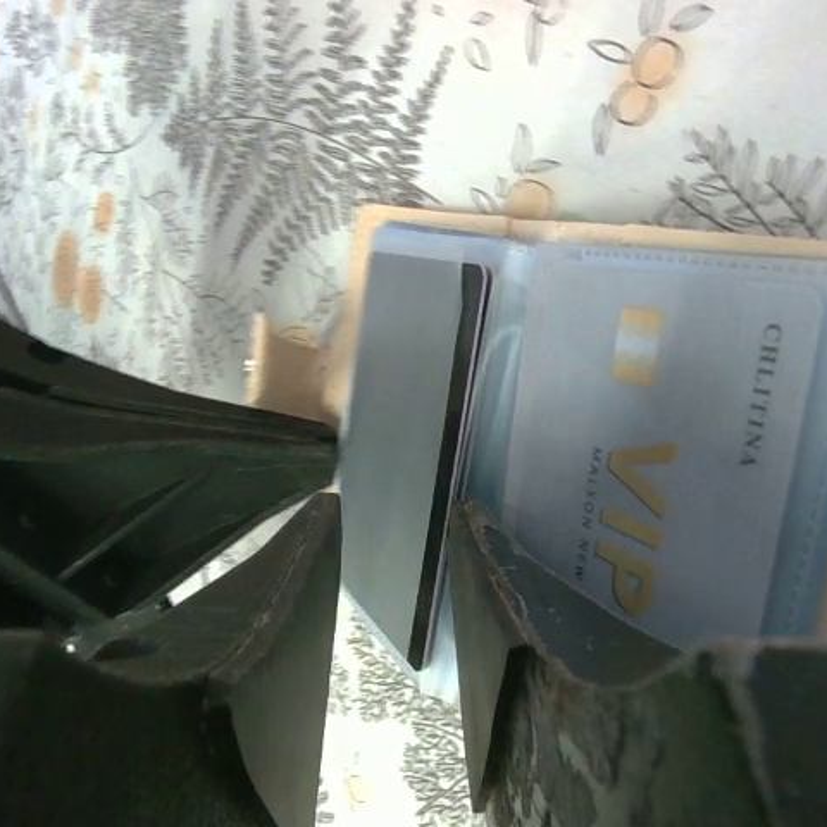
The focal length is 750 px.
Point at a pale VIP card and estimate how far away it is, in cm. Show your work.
Location: (665, 369)
Opposite edges: (512, 432), (794, 472)
Size in the image = √((794 - 512)² + (472 - 432)²) = 285 px
Real size ≈ 4.9 cm
Depth = focal length × real size / size in the image = 750 × 4.9 / 285 = 12.9 cm
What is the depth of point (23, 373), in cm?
18.0
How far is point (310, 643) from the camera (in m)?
0.101
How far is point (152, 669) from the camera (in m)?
0.066
